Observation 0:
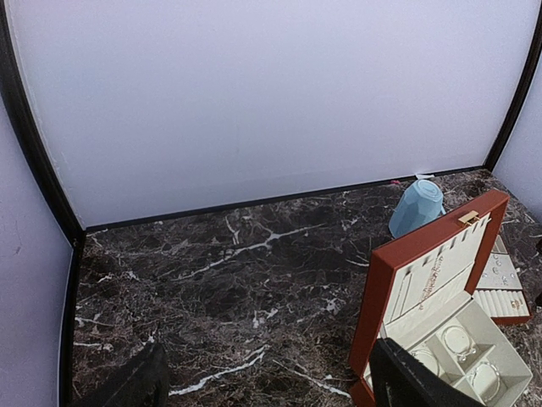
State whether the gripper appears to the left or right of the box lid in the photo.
Left
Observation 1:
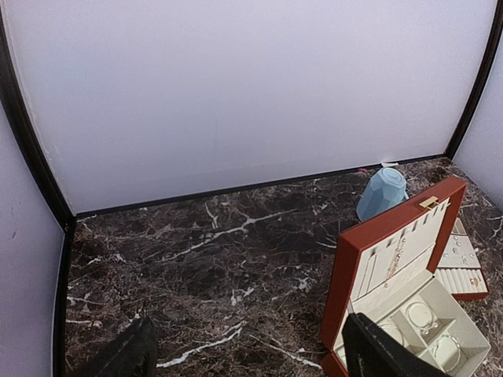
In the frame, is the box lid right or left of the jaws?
Right
